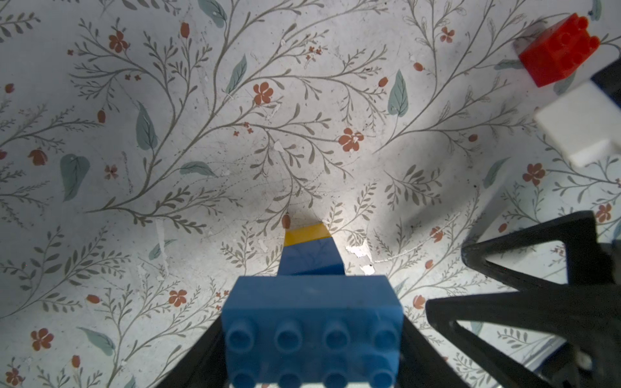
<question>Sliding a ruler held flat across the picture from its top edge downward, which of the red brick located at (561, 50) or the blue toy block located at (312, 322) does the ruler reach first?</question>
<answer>The red brick.</answer>
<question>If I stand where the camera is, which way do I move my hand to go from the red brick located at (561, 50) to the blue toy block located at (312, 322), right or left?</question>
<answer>Left.</answer>
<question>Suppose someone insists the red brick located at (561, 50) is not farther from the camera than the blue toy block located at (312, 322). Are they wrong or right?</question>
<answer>Wrong.</answer>
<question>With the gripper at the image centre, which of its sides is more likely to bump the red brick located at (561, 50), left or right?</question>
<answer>Right.</answer>
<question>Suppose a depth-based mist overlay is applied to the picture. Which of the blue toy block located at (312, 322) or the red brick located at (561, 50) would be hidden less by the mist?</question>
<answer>The blue toy block.</answer>
